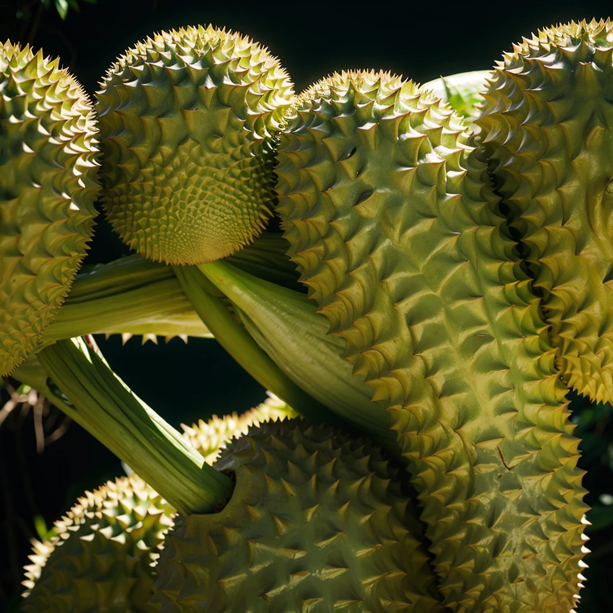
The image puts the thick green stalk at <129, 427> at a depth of 0.852 m.
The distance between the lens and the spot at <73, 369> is 0.871 m.
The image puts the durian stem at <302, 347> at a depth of 0.871 m.
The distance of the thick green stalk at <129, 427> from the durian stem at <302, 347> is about 0.154 m.
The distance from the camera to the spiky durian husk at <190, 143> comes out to 0.791 m.
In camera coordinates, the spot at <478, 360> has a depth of 0.779 m.
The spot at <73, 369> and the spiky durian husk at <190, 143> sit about 0.217 m from each other.
